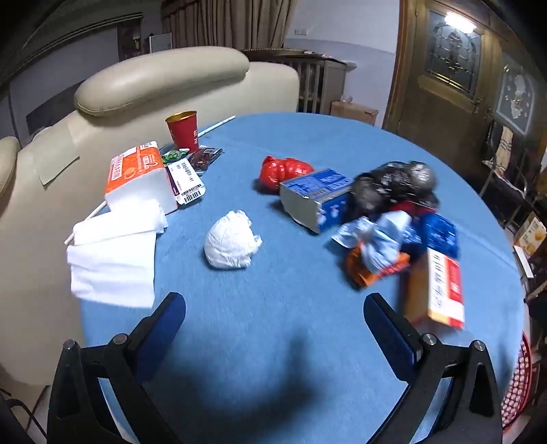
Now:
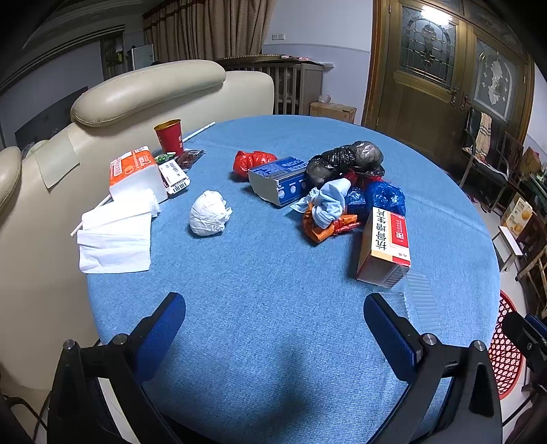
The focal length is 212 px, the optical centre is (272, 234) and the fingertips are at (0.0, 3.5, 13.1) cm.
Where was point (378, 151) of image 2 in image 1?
[433, 175]
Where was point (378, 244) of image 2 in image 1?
[435, 301]
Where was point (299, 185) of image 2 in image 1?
[342, 208]
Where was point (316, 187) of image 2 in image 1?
[364, 215]
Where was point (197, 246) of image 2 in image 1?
[214, 282]
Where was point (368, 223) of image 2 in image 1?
[420, 266]
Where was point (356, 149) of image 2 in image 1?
[412, 172]
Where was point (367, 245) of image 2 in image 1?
[419, 297]
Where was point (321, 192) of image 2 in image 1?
[375, 227]
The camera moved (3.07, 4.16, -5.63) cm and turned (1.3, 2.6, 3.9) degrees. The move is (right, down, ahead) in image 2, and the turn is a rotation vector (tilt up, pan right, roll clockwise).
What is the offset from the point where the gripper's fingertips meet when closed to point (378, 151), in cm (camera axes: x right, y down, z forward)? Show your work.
Match in image 1: (433, 175)
Lens distortion: too large to triangulate
Depth by eye ≈ 26.6 cm
Right of the camera ≈ 15.5 cm
Down from the camera ≈ -12.4 cm
Offset = (right, down, depth) - fingertips = (15.5, -12.4, 26.6) - (0.0, 3.5, 13.1) = (15.5, -15.9, 13.5) cm
Between the fingers? no
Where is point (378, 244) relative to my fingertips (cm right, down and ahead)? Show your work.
Match in image 1: (435, 301)
Lens distortion: too large to triangulate
Depth by eye ≈ 19.6 cm
Right of the camera ≈ 10.7 cm
Down from the camera ≈ 1.0 cm
Offset = (right, down, depth) - fingertips = (10.7, 1.0, 19.6) - (0.0, 3.5, 13.1) = (10.7, -2.5, 6.5) cm
Between the fingers? no
